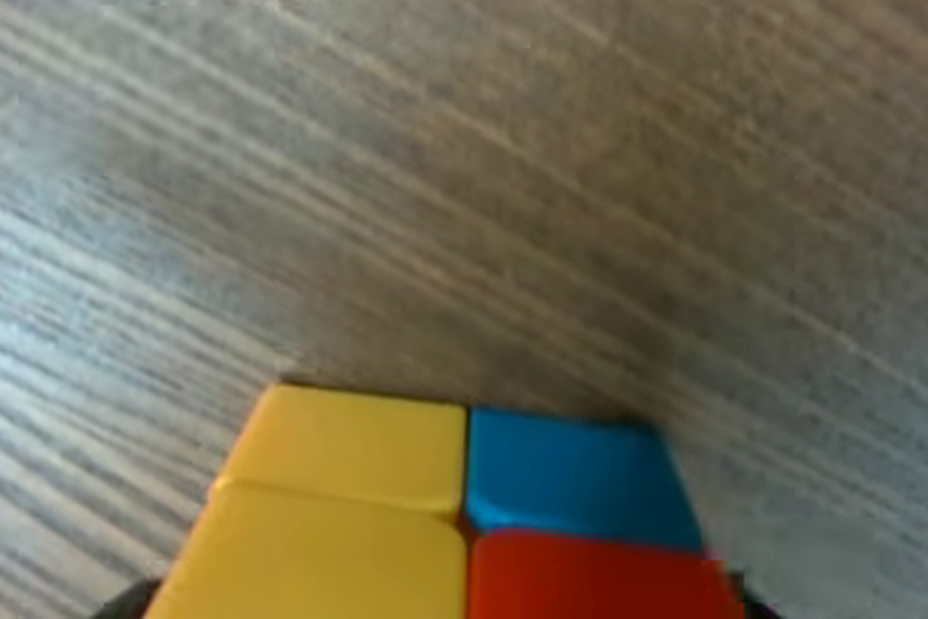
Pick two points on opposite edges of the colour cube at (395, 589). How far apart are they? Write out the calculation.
Actual size: about 5.0 cm
Opposite edges: (164, 589), (732, 589)
Size in pixels = 732 - 164 = 568 px
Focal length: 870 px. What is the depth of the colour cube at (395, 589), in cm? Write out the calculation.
Distance from the camera = focal length * actual size / size in pixels = 870 * 5.0 / 568 = 7.7 cm
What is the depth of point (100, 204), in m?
0.102
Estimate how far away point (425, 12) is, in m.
0.093
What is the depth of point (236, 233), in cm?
10.2
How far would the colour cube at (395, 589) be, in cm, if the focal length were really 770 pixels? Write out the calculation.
Distance from the camera = focal length * actual size / size in pixels = 770 * 5.0 / 568 = 6.8 cm
